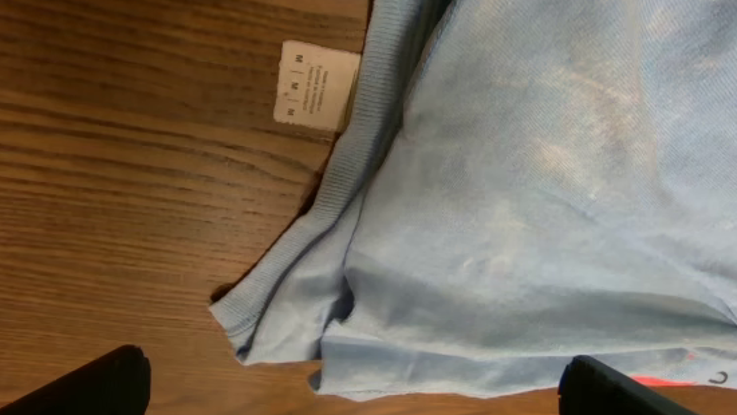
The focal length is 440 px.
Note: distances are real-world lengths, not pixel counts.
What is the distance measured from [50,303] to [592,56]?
23.4 centimetres

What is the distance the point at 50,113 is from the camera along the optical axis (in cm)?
13.6

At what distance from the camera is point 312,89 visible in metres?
0.141

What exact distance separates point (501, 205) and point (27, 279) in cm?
19.7

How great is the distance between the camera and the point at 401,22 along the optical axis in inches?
5.18

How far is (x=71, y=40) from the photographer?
125mm

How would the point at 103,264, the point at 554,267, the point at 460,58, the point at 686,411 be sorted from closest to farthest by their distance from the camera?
the point at 686,411
the point at 460,58
the point at 103,264
the point at 554,267

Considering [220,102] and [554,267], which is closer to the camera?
[220,102]

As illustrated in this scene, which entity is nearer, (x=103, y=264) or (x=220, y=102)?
(x=220, y=102)

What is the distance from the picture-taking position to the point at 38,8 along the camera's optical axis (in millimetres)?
119

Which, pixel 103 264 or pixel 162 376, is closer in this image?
pixel 103 264

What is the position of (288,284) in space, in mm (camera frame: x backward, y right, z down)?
(-188, -35, 34)

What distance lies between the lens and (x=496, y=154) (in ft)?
0.528

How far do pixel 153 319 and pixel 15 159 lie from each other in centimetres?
8.7

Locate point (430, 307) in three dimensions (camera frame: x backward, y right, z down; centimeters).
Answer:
(-20.7, 2.9, 4.8)

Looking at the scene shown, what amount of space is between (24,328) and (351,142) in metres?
0.173

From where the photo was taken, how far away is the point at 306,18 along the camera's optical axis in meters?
0.128

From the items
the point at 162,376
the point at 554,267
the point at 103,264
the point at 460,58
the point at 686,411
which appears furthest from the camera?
the point at 162,376

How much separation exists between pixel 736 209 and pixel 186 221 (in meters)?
0.229

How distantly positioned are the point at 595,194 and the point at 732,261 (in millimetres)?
93

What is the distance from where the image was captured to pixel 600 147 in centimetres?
16.4

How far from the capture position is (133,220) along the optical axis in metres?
0.163

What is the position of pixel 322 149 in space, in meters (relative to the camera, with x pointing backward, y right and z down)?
(-0.154, -0.016, -0.020)
